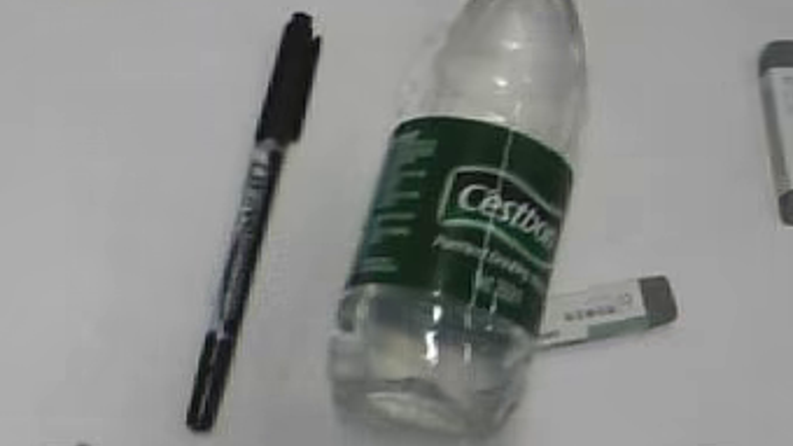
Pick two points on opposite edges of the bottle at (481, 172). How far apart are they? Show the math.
Real size ≈ 5.4 cm
Edges: (388, 151), (567, 192)
Apparent size = √((567 - 388)² + (192 - 151)²) = 184 px
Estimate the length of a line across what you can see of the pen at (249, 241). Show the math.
Real size ≈ 14.0 cm
Edges: (203, 430), (306, 15)
Apparent size = √((306 - 203)² + (430 - 15)²) = 428 px
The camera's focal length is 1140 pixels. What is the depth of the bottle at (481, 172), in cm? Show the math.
Depth = focal length · real size / apparent size = 1140 · 5.4 / 184 = 33.5 cm
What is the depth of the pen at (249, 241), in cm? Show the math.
Depth = focal length · real size / apparent size = 1140 · 14.0 / 428 = 37.3 cm
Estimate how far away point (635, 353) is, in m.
0.37
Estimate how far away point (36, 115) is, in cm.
37.1
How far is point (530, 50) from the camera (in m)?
0.34
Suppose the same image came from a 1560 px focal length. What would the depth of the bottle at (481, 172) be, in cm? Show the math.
Depth = focal length · real size / apparent size = 1560 · 5.4 / 184 = 45.8 cm
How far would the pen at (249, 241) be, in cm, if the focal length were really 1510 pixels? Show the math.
Depth = focal length · real size / apparent size = 1510 · 14.0 / 428 = 49.4 cm
